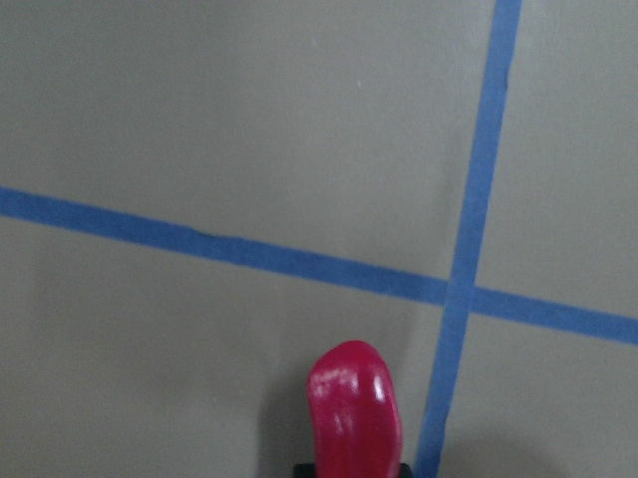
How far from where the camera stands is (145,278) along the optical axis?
16.6cm

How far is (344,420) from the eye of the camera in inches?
5.73

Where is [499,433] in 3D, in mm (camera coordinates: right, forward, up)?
(68, 173, -72)

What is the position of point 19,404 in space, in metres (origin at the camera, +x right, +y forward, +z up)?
(-0.107, 0.165, -0.059)

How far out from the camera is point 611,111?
0.573ft

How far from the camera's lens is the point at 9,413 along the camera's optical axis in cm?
16.4

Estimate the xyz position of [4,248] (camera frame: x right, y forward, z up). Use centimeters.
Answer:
(-11.2, 16.4, -0.3)

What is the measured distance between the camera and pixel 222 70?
0.548ft

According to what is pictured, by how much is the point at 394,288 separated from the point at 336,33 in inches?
3.77

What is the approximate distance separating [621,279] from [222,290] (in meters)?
0.150

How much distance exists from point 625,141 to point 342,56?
11.2 cm

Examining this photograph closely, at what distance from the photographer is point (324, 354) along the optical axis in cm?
16.0

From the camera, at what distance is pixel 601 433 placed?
0.575ft

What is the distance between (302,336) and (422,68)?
10.8cm

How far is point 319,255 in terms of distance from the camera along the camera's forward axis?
0.169 meters

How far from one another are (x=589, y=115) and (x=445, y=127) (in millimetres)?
56

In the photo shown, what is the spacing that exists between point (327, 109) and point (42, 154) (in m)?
0.103

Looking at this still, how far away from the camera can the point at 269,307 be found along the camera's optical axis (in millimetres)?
168
